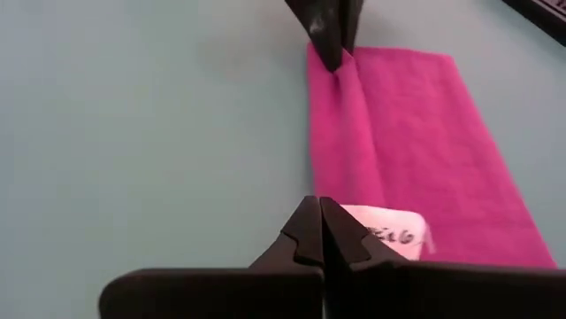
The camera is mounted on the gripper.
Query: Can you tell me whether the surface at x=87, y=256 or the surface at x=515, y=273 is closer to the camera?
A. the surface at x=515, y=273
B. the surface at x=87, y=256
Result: A.
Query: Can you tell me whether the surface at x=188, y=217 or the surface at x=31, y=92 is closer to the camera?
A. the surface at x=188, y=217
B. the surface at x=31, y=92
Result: A.
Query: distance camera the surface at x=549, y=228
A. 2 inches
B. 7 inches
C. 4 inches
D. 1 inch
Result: B.
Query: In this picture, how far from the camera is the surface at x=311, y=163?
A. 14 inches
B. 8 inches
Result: B.
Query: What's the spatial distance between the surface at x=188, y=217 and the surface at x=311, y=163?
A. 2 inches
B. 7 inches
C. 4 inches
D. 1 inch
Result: C.
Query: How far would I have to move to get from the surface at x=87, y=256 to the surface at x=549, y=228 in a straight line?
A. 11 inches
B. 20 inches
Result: A.
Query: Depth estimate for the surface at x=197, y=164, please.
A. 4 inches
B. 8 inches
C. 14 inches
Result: B.
